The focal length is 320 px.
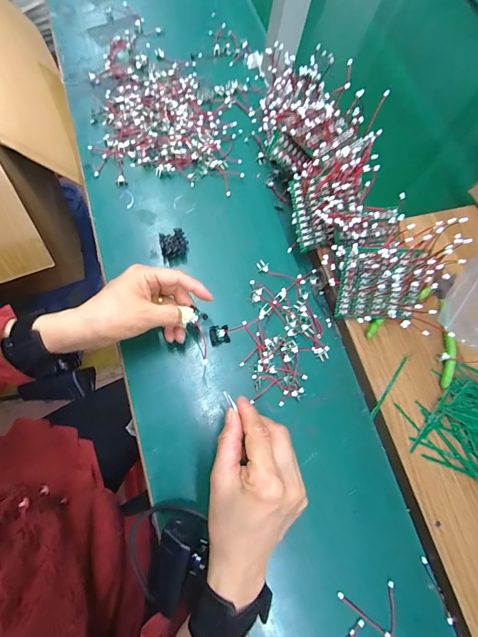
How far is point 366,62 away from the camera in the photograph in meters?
0.939

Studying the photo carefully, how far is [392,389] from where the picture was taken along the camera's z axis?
0.360 m

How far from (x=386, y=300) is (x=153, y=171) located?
343mm

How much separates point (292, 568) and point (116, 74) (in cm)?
68.0

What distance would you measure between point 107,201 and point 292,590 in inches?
19.12

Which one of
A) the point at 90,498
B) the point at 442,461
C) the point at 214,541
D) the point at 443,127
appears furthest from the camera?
the point at 443,127

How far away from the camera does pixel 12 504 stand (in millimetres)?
267

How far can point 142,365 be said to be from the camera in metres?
0.368

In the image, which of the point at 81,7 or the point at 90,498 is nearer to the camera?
the point at 90,498

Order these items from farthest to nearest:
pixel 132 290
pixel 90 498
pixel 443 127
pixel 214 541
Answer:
pixel 443 127 → pixel 90 498 → pixel 132 290 → pixel 214 541

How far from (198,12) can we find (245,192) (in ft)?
1.243

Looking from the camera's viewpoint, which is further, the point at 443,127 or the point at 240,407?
the point at 443,127

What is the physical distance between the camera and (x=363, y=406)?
376 millimetres

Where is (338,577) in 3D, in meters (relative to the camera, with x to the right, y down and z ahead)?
(0.099, 0.259, 0.324)

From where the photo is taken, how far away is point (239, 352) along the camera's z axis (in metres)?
0.382

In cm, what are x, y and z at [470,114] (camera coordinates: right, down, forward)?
(55.6, -49.2, 78.1)

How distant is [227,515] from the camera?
24.2cm

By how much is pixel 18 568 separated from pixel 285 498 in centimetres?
20.5

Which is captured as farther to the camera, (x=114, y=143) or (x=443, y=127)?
(x=443, y=127)

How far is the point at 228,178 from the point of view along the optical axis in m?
0.454

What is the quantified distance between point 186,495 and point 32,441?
25.8 cm

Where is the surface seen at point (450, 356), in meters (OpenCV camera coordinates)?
(0.239, 0.043, 0.367)

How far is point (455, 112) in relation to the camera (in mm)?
802
